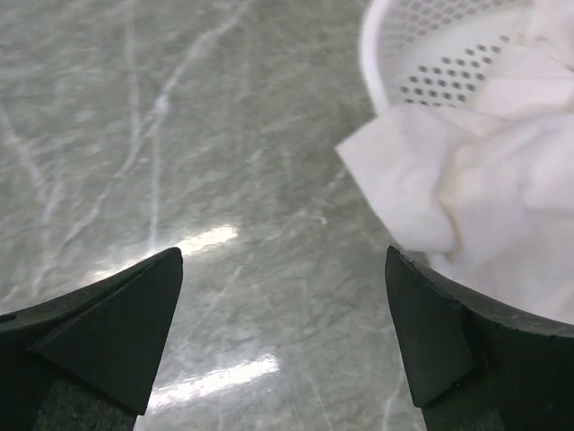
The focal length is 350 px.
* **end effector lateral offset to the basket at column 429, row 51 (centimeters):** 12.1 right
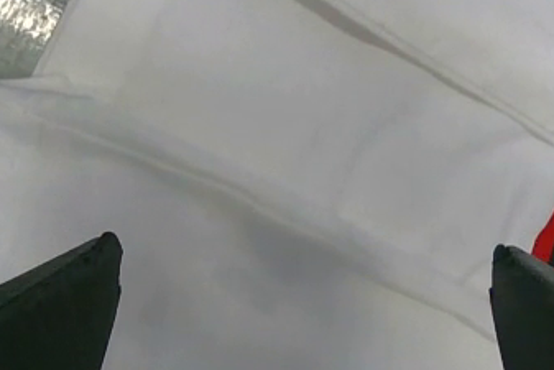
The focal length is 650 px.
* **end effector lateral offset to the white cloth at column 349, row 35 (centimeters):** 1.2 right
